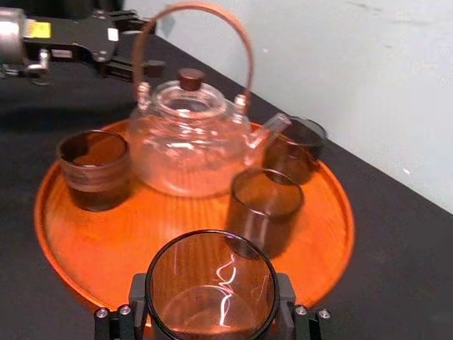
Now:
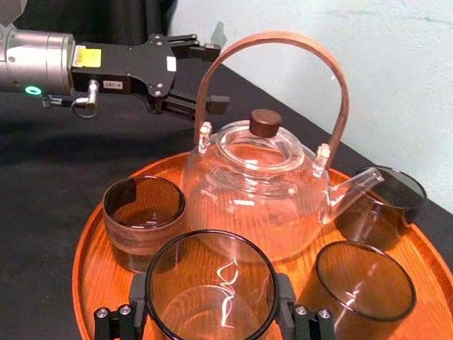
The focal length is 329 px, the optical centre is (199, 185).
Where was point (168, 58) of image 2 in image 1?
[110, 30]
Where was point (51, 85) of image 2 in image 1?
[5, 54]
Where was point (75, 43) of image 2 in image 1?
[25, 17]
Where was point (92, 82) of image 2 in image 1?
[43, 50]
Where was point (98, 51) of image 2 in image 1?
[47, 24]
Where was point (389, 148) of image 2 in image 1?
[311, 108]
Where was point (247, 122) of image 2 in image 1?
[179, 81]
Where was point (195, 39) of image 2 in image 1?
[134, 14]
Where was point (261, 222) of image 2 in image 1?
[192, 161]
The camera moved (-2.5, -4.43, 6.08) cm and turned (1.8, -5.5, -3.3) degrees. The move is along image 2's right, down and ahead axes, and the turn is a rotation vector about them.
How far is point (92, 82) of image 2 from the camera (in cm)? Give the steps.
In image 1: (43, 50)
Lens distortion: small
Corrected for the turn = (43, 50) rotated by (-1.8, 5.5, 3.3) degrees = (89, 59)
Shift in y = 59 − 82 = -23 px
Pixels from centre = 59 − 185 = -126 px
Depth = (focal length × move down − pixels from centre × move ahead) ÷ shift = (329 × (-4.43) − (-126) × 6.08) ÷ (-23) = (-1457.47 − (-766.08)) ÷ (-23) = -691.39 ÷ (-23) = 30.1 cm
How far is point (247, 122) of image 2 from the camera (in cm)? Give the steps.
In image 1: (179, 81)
Lens distortion: small
Corrected for the turn = (179, 81) rotated by (-1.8, 5.5, 3.3) degrees = (216, 92)
Shift in x = 216 − 247 = -31 px
Pixels from centre = 216 − 199 = 17 px
Depth = (focal length × move right − pixels from centre × move ahead) ÷ shift = (329 × (-2.5) − 17 × 6.08) ÷ (-31) = (-822.5 − 103.36) ÷ (-31) = -925.86 ÷ (-31) = 29.9 cm
